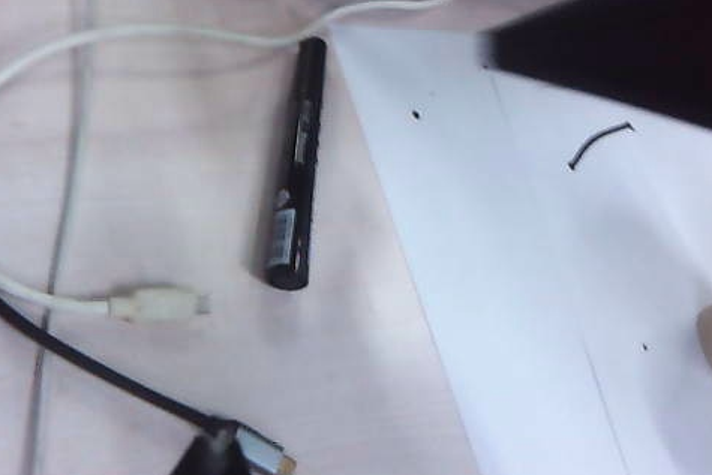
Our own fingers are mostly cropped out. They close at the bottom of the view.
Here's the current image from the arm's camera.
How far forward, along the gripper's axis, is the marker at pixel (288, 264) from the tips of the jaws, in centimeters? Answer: Looks like 16.3 cm.
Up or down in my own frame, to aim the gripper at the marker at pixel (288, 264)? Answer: It's down.
